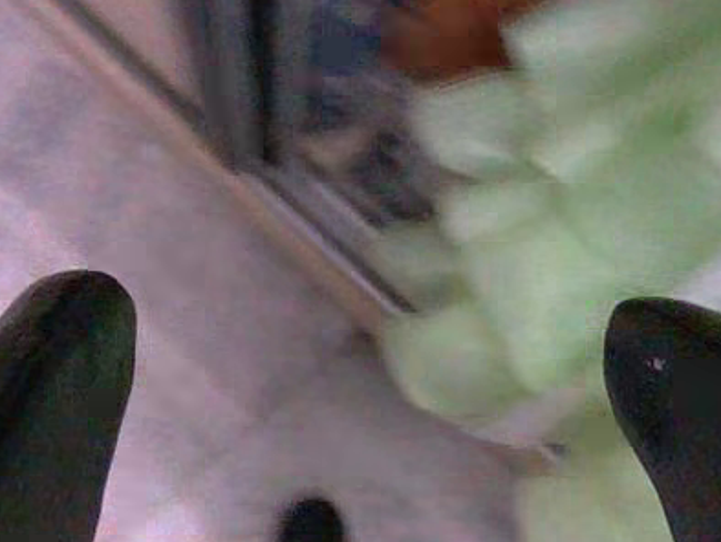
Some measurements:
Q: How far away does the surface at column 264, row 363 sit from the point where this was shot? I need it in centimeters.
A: about 70.6 centimeters
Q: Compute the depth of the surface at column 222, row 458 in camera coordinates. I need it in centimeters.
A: about 68.7 centimeters
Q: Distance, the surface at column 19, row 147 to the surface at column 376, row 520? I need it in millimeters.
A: about 510 millimeters
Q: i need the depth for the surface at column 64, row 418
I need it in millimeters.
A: about 75 millimeters
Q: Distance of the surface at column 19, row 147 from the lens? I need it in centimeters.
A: about 74.0 centimeters
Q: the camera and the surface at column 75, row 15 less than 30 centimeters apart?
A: no
